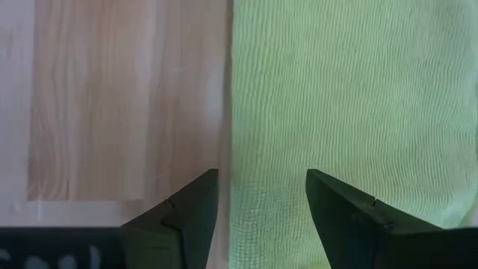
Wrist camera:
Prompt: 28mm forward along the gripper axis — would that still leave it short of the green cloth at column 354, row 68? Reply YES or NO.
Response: YES

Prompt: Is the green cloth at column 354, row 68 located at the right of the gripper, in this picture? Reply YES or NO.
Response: YES

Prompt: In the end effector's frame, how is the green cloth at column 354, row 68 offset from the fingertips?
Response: 54mm right, 43mm up and 45mm forward

